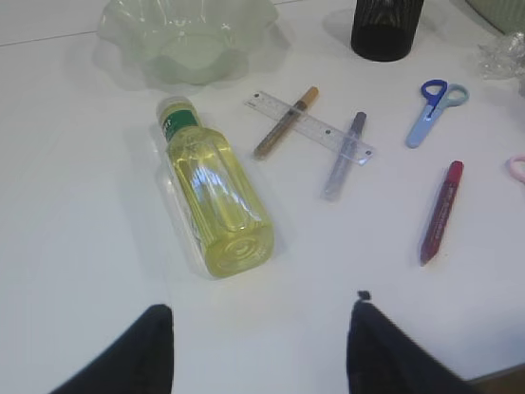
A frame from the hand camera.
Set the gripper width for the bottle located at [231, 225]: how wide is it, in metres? roughly 0.056 metres
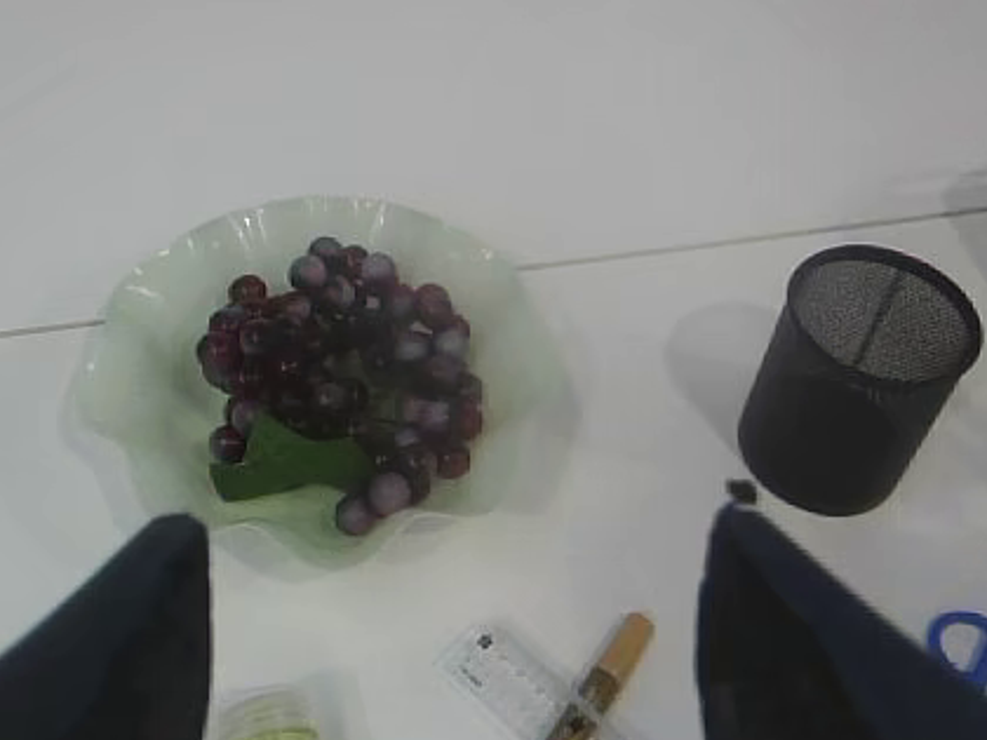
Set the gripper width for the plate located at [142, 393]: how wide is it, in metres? roughly 0.207 metres
